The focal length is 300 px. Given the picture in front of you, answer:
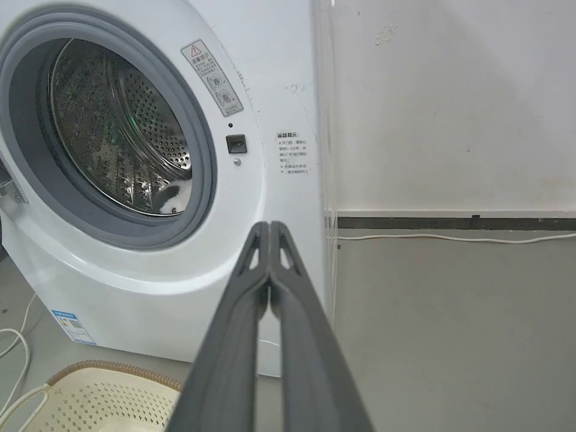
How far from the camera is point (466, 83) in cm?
78.0

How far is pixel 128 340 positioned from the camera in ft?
1.976

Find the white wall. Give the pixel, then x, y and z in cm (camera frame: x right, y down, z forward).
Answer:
[480, 108], at (48.8, -27.3, 79.9)

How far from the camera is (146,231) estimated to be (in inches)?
19.17

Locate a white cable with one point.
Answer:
(467,239)

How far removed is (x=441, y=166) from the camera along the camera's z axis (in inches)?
34.66

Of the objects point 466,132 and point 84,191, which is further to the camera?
point 466,132

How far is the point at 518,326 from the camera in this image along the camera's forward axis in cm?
64.4

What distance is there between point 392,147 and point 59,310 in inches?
37.24

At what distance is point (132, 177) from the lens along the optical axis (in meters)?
0.556

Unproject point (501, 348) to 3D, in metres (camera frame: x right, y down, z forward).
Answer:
(0.436, 0.271, 0.607)

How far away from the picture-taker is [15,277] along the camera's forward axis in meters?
0.955

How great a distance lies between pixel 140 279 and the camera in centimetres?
50.9

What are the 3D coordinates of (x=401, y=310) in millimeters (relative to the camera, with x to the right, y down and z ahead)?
(269, 224, 708)

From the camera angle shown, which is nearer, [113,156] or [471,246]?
[113,156]

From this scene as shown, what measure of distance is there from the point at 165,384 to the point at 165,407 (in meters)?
0.055

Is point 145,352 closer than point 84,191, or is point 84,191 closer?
point 84,191

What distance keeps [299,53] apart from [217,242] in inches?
10.58

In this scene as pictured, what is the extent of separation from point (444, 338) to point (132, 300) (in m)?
0.648
